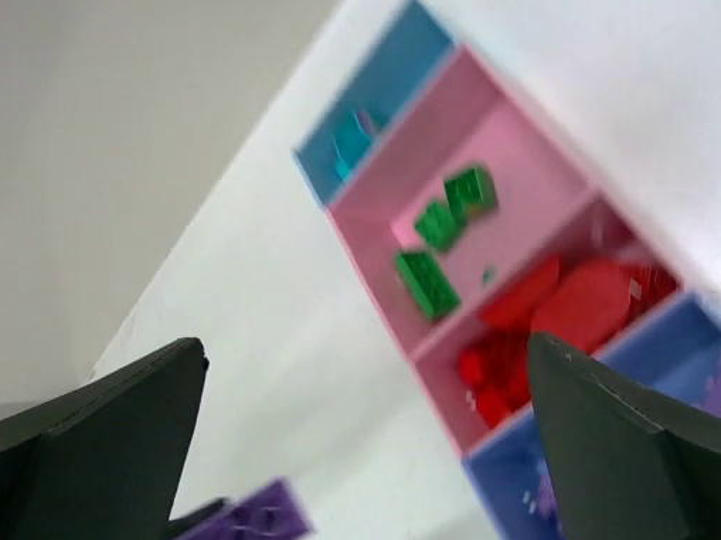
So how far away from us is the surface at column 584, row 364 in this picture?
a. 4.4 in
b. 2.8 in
a
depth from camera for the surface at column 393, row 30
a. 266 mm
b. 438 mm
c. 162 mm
b
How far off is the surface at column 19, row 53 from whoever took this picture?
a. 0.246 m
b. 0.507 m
b
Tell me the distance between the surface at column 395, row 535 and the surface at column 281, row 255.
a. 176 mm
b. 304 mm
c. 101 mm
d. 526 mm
b
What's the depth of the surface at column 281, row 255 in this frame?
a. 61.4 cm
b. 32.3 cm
a
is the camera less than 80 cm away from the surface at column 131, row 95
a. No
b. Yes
b
